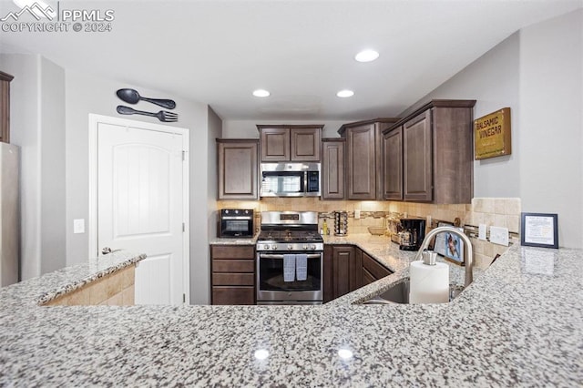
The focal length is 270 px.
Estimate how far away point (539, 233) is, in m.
1.541
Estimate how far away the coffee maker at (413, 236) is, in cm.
268.6
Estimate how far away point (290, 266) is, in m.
3.035
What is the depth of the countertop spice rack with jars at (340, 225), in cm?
361.1
